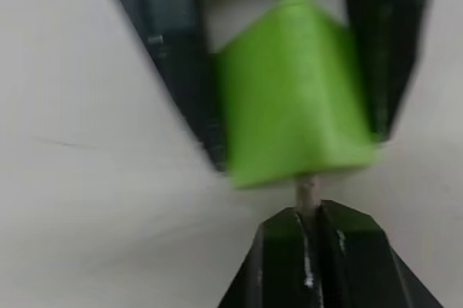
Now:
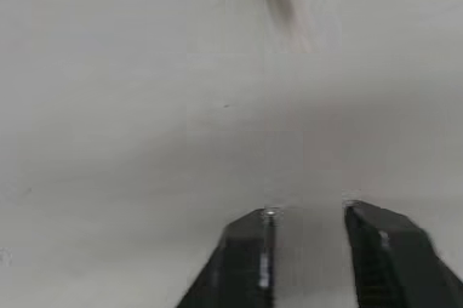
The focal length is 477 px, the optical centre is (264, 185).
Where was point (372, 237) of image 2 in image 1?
on the gripper
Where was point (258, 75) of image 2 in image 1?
hidden
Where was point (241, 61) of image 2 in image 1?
hidden
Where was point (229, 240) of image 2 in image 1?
on the gripper
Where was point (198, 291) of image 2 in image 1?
on the gripper
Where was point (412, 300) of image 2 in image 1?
on the gripper
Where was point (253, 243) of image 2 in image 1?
on the gripper
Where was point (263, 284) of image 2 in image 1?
on the gripper
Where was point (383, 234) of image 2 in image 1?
on the gripper
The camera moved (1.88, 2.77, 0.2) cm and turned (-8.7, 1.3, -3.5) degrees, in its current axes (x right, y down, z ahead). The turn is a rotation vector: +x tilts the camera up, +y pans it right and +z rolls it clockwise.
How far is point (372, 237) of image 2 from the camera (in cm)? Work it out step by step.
Same point in image 1: it moves with the camera, so can't triangulate
Estimated depth ~ 7.7 cm
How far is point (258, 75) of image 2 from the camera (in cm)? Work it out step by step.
Same point in image 1: hidden, so can't triangulate
Estimated depth ~ 10.0 cm
